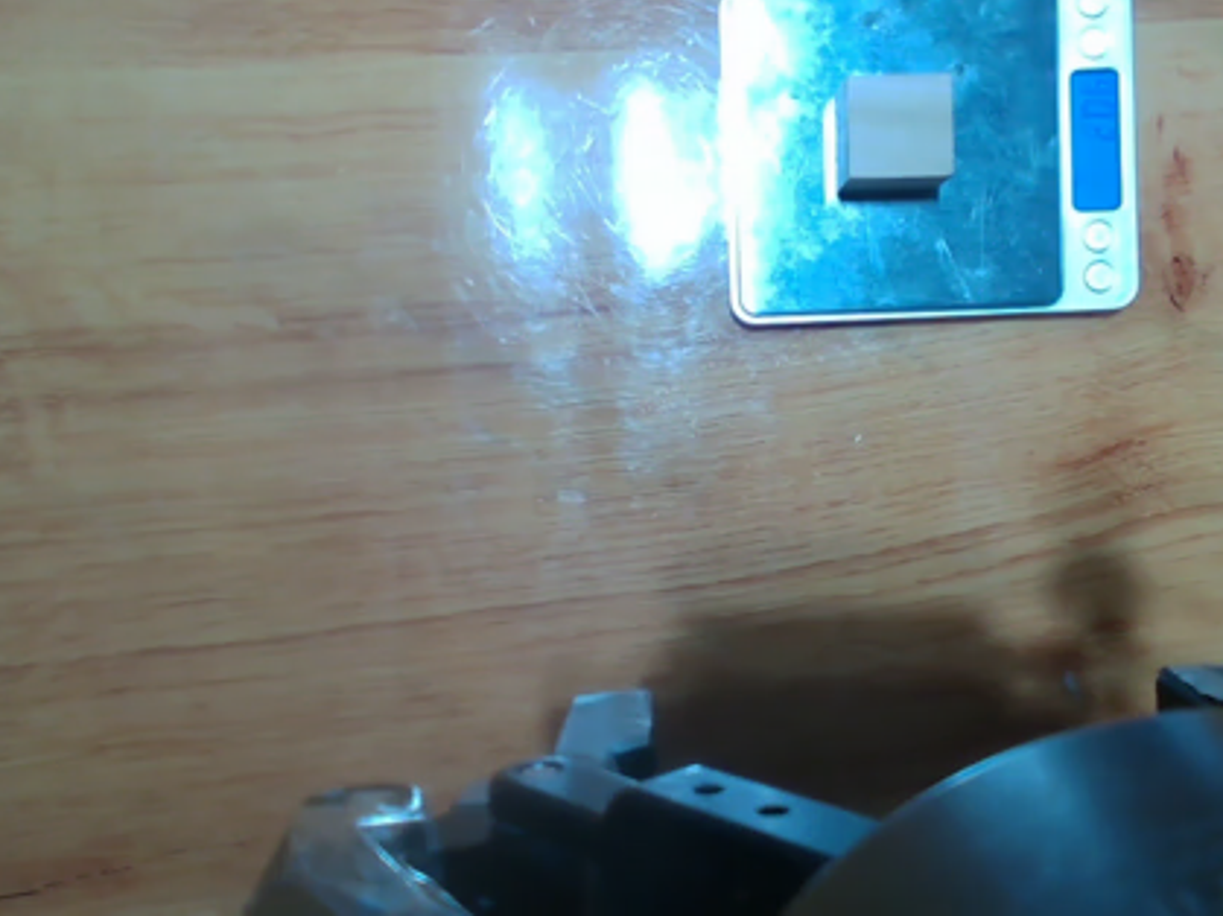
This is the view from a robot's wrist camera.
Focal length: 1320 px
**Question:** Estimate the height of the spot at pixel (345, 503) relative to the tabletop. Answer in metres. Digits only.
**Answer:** 0.00

